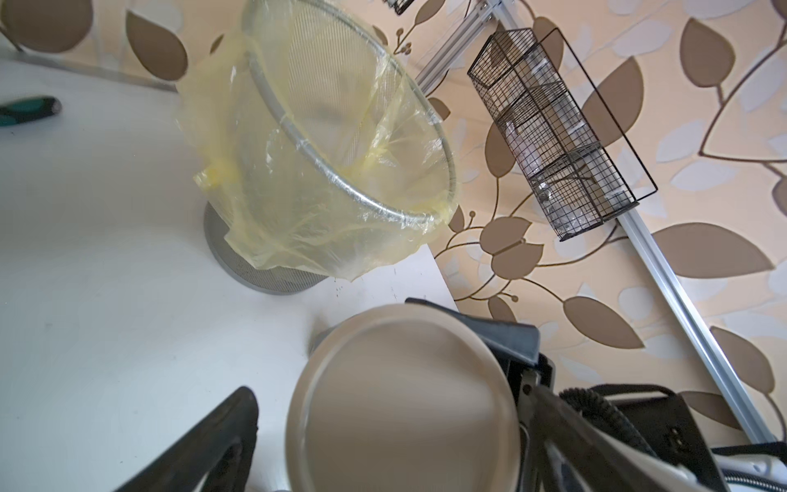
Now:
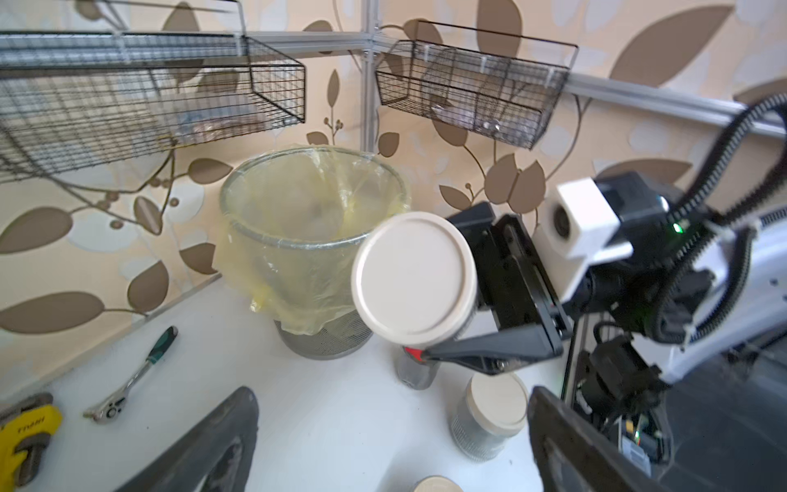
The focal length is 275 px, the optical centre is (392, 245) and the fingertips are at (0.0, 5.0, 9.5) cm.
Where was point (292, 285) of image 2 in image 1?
[276, 202]
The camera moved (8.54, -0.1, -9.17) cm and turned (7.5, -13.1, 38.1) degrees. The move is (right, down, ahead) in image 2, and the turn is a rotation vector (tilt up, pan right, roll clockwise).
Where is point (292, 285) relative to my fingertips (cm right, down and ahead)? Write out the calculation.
In image 1: (276, 202)
Lens distortion: small
Corrected for the turn = (276, 202) rotated by (-7.5, 13.1, -38.1) degrees = (350, 294)
Shift in x = 350 - 292 = 58 px
Pixels from centre = 350 - 392 = -42 px
Depth = (focal length * move right - pixels from centre * move ahead) / shift = (275 * 8.54 - (-42) * (-9.17)) / 58 = (2348.5 - 385.14) / 58 = 1963.36 / 58 = 33.9 cm
Right of the camera: about -12.4 cm
Down from the camera: about 4.6 cm
From the fingertips = (right, down, depth) - fingertips = (-12.4, 4.6, 33.9) - (0.0, 5.0, 9.5) = (-12.4, -0.4, 24.4) cm
Between the fingers? no
